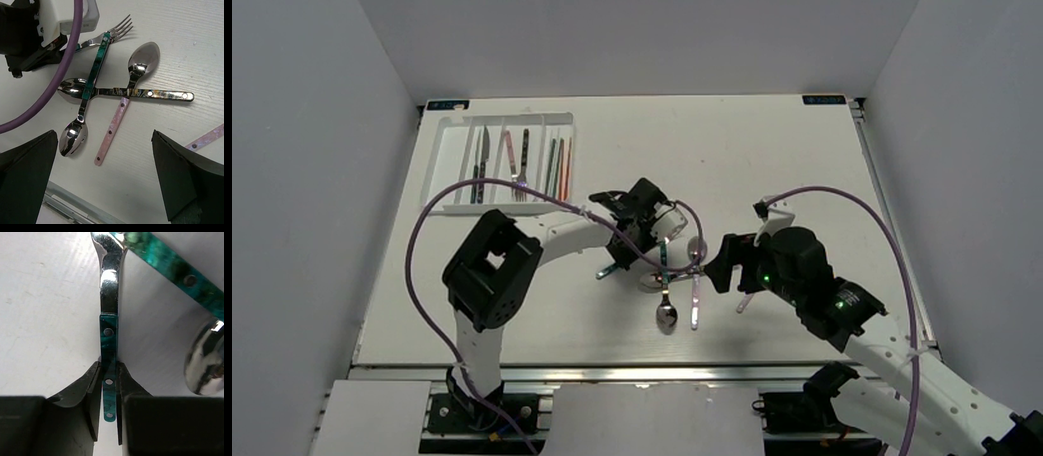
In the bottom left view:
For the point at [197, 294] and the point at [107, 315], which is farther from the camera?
the point at [107, 315]
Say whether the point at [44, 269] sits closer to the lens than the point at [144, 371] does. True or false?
true
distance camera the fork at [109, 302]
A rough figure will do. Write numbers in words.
one hundred seventeen millimetres
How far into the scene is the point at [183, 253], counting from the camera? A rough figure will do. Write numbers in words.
ninety-nine millimetres
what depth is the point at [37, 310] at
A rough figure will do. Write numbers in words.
one hundred thirty-six millimetres
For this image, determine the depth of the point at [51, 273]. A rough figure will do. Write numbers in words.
one hundred nineteen millimetres
